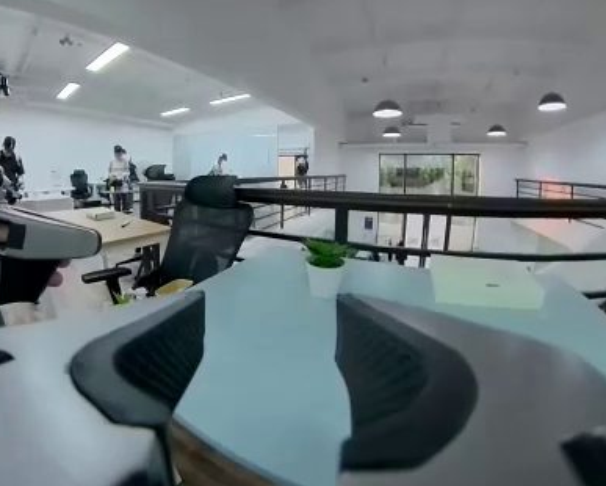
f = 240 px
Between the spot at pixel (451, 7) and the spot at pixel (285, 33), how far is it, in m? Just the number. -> 2.65
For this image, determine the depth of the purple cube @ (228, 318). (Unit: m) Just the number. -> can't see any purple cube
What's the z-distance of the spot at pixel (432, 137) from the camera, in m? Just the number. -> 5.64
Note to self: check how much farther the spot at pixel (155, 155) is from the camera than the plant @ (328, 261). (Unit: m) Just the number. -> 4.97
